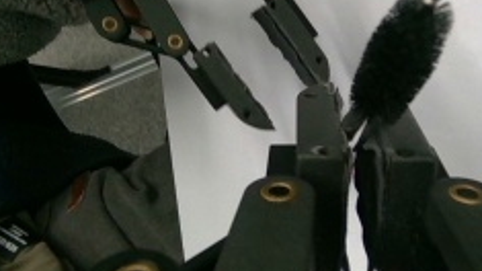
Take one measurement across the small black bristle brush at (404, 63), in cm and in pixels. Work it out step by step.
Real size ~ 1.3 cm
Edges: (369, 43), (428, 77)
Apparent size = sqrt((428 - 369)**2 + (77 - 43)**2) = 68 px
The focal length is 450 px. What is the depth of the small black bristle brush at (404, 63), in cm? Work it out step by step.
Distance from the camera = focal length * real size / apparent size = 450 * 1.3 / 68 = 8.6 cm
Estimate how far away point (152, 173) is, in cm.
38.0
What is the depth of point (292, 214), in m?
0.066
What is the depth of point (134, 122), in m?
1.228
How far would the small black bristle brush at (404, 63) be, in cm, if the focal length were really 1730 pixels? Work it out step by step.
Distance from the camera = focal length * real size / apparent size = 1730 * 1.3 / 68 = 33.1 cm
